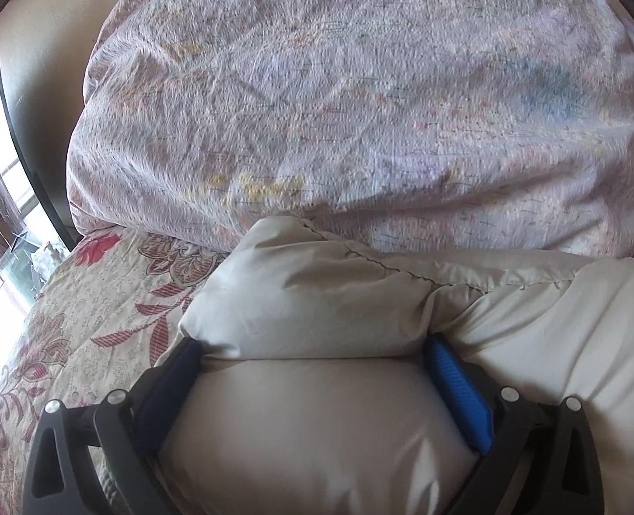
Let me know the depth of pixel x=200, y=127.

around 157 millimeters

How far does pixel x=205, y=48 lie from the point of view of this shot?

around 148 millimeters

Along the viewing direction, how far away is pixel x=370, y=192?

around 133 millimeters

